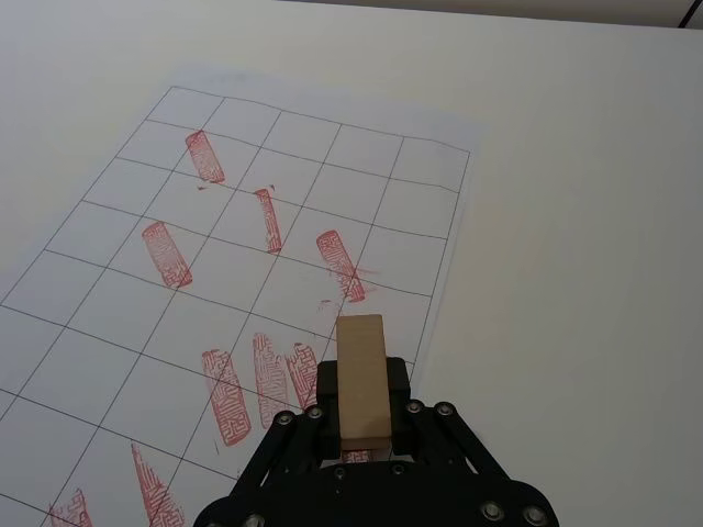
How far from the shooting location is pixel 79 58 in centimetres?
27.6

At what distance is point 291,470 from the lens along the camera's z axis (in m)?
0.131

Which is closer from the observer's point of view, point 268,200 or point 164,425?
point 164,425

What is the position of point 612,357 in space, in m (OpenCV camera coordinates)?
(0.113, 0.040, 0.185)

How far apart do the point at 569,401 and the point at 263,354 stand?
0.424 feet

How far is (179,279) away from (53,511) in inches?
3.93

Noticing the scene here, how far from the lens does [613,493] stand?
16.1 cm

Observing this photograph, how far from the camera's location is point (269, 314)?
7.66 inches

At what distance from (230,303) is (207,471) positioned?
7.0 cm

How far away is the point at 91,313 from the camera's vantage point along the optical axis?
0.644ft

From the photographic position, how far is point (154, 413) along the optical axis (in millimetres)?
175

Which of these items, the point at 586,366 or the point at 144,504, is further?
the point at 586,366

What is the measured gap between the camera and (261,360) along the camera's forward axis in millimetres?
185

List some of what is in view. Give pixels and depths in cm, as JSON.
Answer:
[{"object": "small light-tan wooden block stamp", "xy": [361, 379], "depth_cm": 15.9}]

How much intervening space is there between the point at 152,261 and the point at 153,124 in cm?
9.1

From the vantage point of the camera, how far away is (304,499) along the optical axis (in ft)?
0.358

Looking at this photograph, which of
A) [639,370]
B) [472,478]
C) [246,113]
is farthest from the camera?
[246,113]

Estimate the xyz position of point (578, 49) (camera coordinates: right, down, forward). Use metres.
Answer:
(0.146, -0.137, 0.274)
